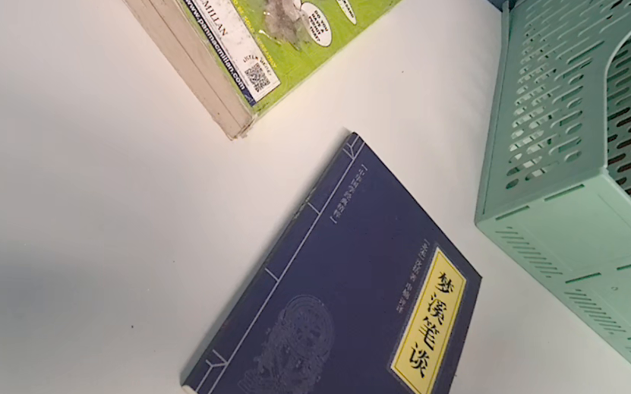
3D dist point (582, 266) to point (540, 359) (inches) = 2.7
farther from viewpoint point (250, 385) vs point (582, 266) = point (582, 266)
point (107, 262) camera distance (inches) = 8.4
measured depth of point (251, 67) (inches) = 10.5
